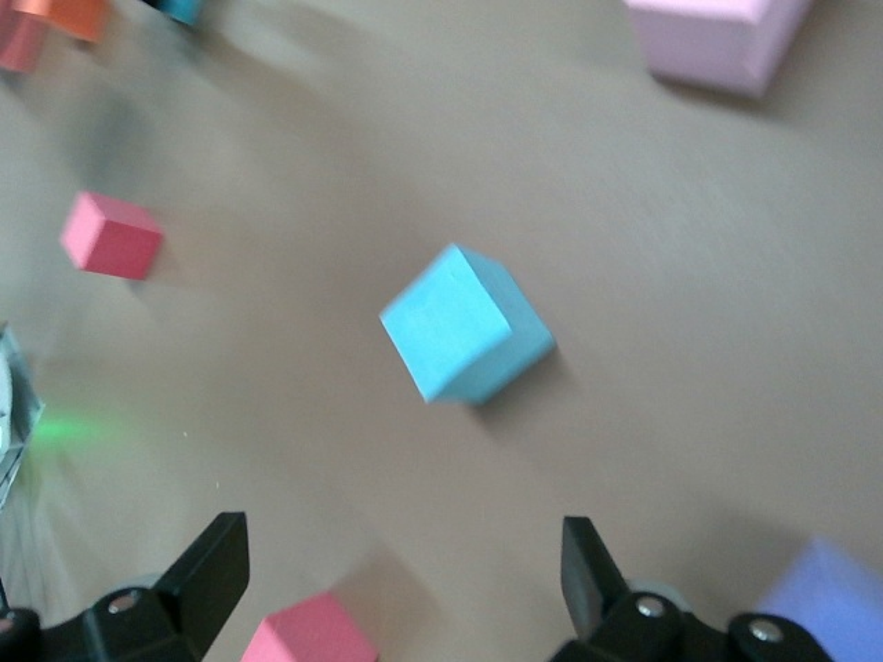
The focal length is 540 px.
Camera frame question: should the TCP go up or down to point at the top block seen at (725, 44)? Shift up.
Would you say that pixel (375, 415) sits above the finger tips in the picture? Yes.
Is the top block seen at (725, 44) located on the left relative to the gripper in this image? no
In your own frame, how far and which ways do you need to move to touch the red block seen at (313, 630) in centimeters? The fingertips need to go 7.2 centimeters left, 15.2 centimeters down and 16.1 centimeters forward.
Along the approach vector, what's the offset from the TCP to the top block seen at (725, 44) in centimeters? Approximately 10.2 centimeters.
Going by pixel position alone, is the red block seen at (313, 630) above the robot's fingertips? No.
